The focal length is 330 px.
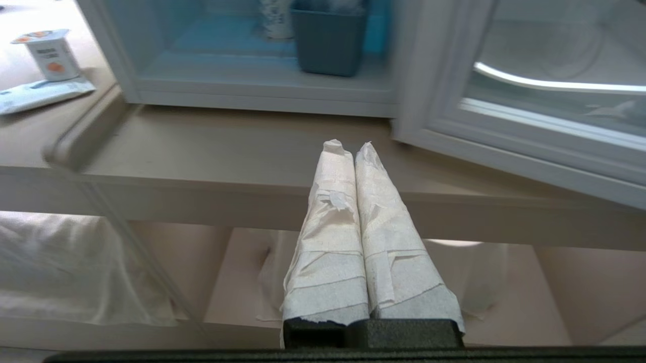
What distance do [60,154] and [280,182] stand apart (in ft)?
0.800

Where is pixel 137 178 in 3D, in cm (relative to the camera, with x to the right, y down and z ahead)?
(-20.8, -0.5, 36.6)

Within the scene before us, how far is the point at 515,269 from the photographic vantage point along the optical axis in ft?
2.664

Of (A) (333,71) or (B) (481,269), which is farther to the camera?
(B) (481,269)

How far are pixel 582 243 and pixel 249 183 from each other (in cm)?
40.5

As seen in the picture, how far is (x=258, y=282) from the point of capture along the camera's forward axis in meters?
0.796

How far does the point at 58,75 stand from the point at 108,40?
19.1cm

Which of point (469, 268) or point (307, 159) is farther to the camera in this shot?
point (469, 268)

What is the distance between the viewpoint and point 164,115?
43.8cm

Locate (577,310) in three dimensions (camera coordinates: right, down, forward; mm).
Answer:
(535, 270, 692)

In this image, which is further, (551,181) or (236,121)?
(236,121)

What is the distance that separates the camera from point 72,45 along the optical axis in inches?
23.36

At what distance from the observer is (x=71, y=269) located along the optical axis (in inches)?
28.81

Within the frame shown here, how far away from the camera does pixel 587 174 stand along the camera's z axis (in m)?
0.300

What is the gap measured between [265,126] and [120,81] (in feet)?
0.620

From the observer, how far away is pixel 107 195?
402mm

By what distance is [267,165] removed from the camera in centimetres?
37.4

